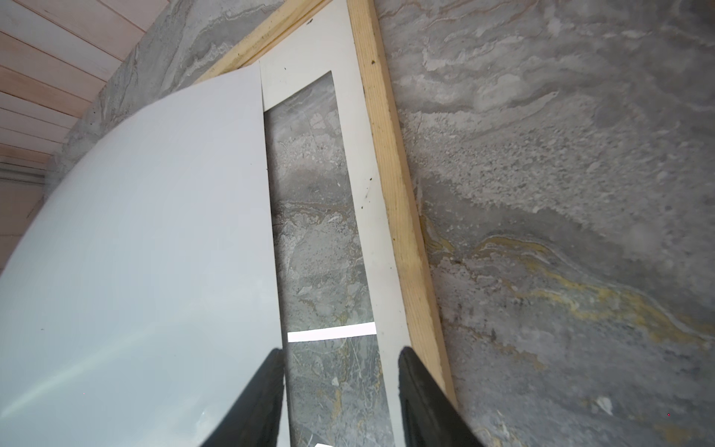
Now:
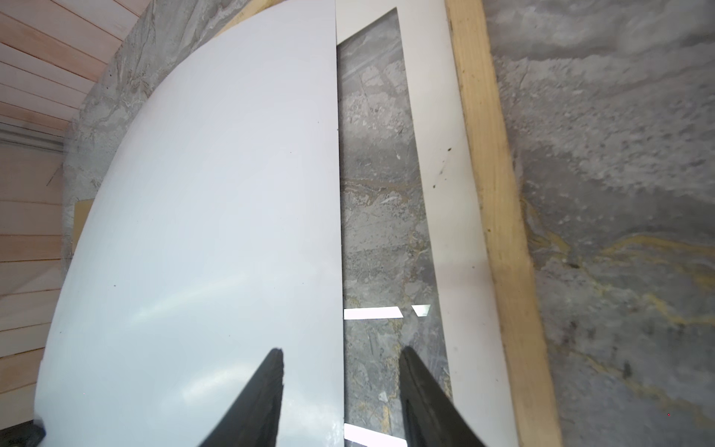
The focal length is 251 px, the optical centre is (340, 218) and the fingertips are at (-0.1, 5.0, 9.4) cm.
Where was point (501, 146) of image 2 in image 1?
[398, 177]
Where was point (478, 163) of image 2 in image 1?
[385, 190]
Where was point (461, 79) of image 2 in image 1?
[372, 129]
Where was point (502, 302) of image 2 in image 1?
[404, 292]
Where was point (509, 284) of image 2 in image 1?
[408, 277]
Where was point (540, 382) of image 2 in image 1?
[431, 348]
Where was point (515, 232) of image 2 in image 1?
[410, 239]
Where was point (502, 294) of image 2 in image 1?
[404, 285]
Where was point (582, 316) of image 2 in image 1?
[465, 299]
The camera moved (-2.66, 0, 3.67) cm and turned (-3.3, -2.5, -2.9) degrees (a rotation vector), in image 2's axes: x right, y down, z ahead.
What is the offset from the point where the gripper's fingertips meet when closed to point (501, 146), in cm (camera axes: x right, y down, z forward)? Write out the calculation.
Match in image 1: (398, 177)
Lens distortion: small
Without the rotation = (398, 177) rotated by (3.3, 2.5, 2.9) degrees = (413, 165)
Parallax in x = 413 - 501 = -88 px
Pixels from centre = 413 - 340 = 73 px
Depth = (focal length · move right - pixels from centre · move ahead) / parallax = (251 · (-2.66) - 73 · 3.67) / (-88) = (-667.66 - 267.91) / (-88) = -935.57 / (-88) = 10.6 cm
Right of the camera = (x - centre x) · depth / focal length = (501 - 340) · 10.6 / 251 = 6.8 cm
Down from the camera = (y - centre y) · depth / focal length = (146 - 218) · 10.6 / 251 = -3.0 cm
Offset = (right, down, depth) - fingertips = (6.8, -3.0, 10.6) - (-0.1, 5.0, 9.4) = (6.9, -8.0, 1.2) cm
Between the fingers? no
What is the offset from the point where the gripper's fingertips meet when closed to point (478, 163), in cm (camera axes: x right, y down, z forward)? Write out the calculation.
Match in image 1: (385, 190)
Lens distortion: small
Without the rotation = (385, 190) rotated by (3.3, 2.5, 2.9) degrees = (399, 178)
Parallax in x = 399 - 478 = -79 px
Pixels from centre = 399 - 340 = 59 px
Depth = (focal length · move right - pixels from centre · move ahead) / parallax = (251 · (-2.66) - 59 · 3.67) / (-79) = (-667.66 - 216.53) / (-79) = -884.19 / (-79) = 11.2 cm
Right of the camera ≈ 6.2 cm
Down from the camera ≈ -2.3 cm
Offset = (right, down, depth) - fingertips = (6.2, -2.3, 11.2) - (-0.1, 5.0, 9.4) = (6.3, -7.3, 1.8) cm
Between the fingers? no
